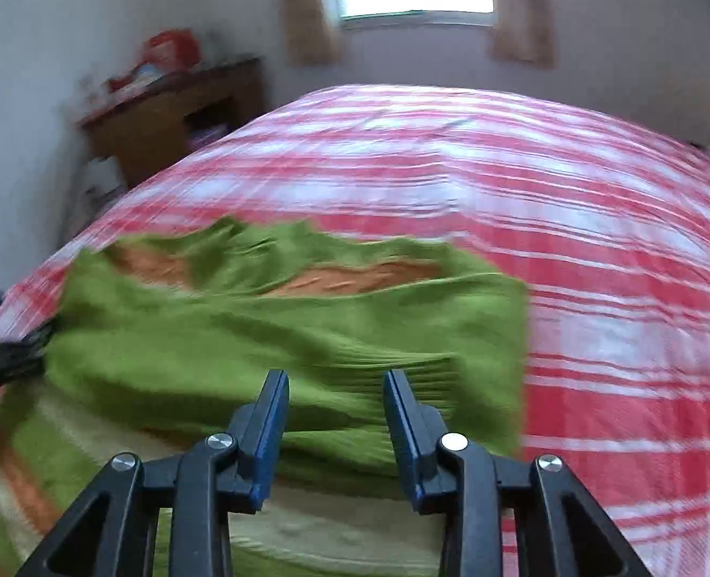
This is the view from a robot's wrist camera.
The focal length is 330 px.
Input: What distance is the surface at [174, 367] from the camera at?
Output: The surface at [174, 367] sits about 187 mm away.
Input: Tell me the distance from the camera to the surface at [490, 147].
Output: Its depth is about 452 mm.
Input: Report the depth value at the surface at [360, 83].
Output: 1770 mm, roughly.
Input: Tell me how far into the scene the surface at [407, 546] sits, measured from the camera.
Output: Around 110 mm.
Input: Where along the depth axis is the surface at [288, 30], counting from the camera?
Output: It's about 1544 mm away.
